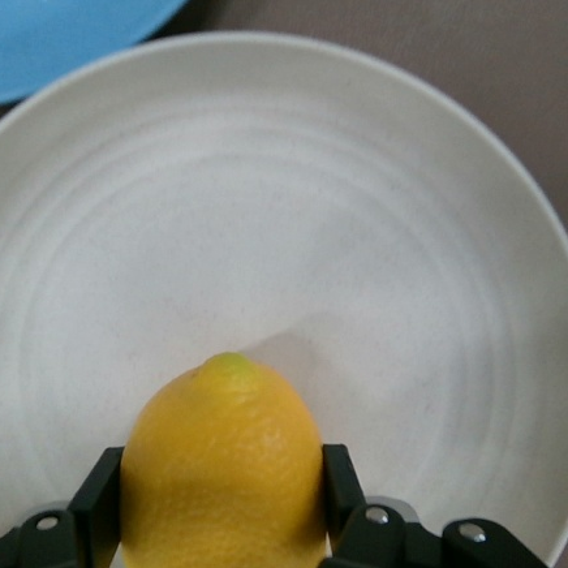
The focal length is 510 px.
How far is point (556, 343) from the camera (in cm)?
15.5
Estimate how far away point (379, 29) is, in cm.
17.1
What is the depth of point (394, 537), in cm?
10.5
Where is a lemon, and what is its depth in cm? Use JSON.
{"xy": [222, 506], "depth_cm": 12.2}
